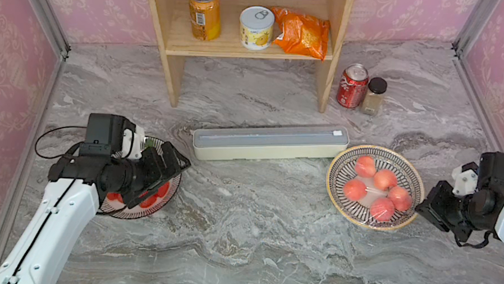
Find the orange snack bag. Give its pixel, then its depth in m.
(300, 34), 0.891 m
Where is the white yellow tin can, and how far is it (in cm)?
(256, 23), 90.2 cm
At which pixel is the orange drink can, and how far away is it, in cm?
(204, 6), 86.6 cm
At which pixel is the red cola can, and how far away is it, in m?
(352, 88), 1.026 m
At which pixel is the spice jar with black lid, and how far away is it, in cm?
(372, 104), 104.0 cm
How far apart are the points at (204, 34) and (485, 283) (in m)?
0.76
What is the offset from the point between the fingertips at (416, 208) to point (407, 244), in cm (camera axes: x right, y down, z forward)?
-2.0, 7.4, -0.2
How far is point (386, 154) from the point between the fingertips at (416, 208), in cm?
14.1
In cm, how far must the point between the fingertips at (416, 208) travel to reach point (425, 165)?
15.2
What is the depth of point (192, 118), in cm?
107.0
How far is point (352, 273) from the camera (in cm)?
83.1
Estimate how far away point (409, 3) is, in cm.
115.2
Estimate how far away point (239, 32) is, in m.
0.92
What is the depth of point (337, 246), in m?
0.86
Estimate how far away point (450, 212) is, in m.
0.75
